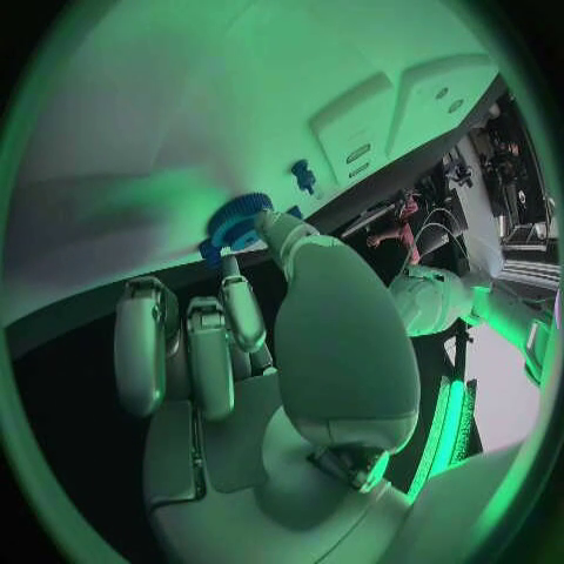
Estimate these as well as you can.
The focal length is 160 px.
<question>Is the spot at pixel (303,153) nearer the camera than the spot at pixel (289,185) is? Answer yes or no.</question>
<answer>yes</answer>
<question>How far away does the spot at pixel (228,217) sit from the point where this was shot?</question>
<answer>about 4.5 in</answer>
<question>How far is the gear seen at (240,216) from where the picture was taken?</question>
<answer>about 4.6 in</answer>
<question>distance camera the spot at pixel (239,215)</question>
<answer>about 4.6 in</answer>
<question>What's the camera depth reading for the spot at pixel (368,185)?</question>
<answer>about 9.1 in</answer>
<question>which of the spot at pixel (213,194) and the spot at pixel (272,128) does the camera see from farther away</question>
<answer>the spot at pixel (213,194)</answer>
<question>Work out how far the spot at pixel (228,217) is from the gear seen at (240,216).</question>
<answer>about 0.4 in</answer>
